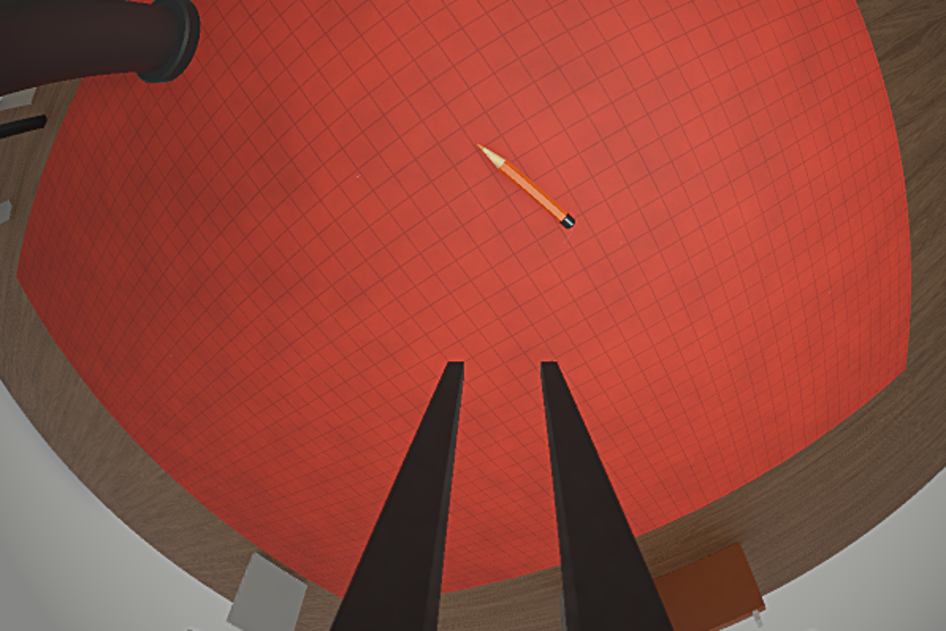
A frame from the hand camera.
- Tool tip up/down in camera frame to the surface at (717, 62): up
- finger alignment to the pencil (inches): right: 0.9 / up: 0.3
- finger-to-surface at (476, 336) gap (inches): 11.0
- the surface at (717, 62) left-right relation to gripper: right
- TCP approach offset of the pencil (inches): 9.1
